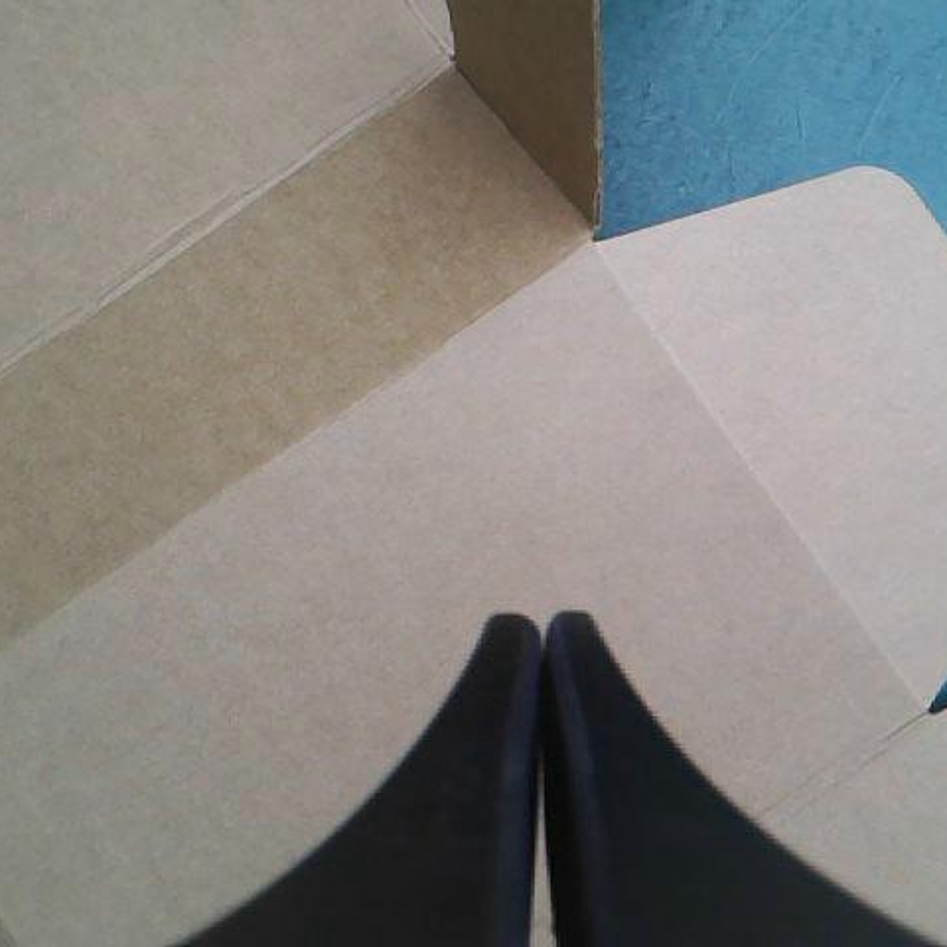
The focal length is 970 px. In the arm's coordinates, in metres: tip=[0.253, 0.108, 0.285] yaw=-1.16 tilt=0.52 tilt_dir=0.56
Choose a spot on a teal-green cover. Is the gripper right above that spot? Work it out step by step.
Teal-green cover: at (841, 99)
Going straight down, the gripper lands at: (570, 620)
Offset right in the image ≈ 0.092 m
Offset up in the image ≈ 0.181 m
Image right, in the arm's axes = (cos(yaw), sin(yaw)) = (cos(-1.16), sin(-1.16)) = (0.399, -0.917)
Image up, in the arm's axes = (-sin(yaw), cos(yaw)) = (0.917, 0.399)
Move = offset right · image right + offset up · image up = 0.092 · (0.399, -0.917) + 0.181 · (0.917, 0.399) = (0.203, -0.012) m
Goal = tip + move = (0.253, 0.108) + (0.203, -0.012) = (0.456, 0.096) m
Length of the move = √(0.203² + (-0.012)²) = 0.203 m
Lined up (within 0.02 m)? 0.203 ≥ 0.02, so no
